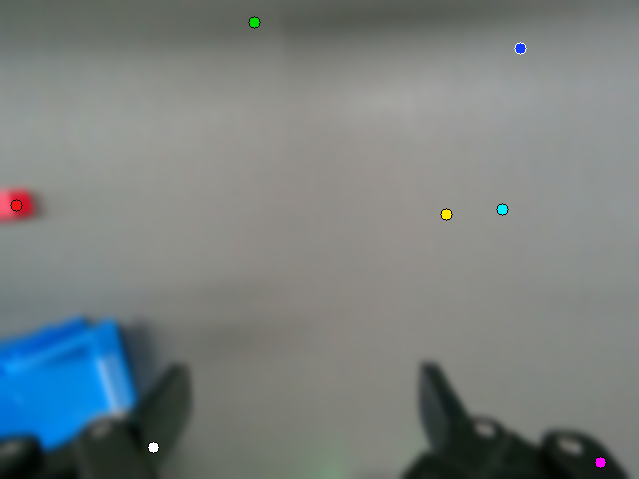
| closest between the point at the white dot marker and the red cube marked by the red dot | point at the white dot marker |
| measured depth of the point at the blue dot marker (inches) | 21.2 |
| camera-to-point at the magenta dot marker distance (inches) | 3.5 |
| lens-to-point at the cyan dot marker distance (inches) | 22.9 |
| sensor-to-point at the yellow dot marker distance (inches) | 23.0 |
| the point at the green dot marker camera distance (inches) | 21.0 |
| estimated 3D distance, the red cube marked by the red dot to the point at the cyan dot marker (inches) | 28.2 |
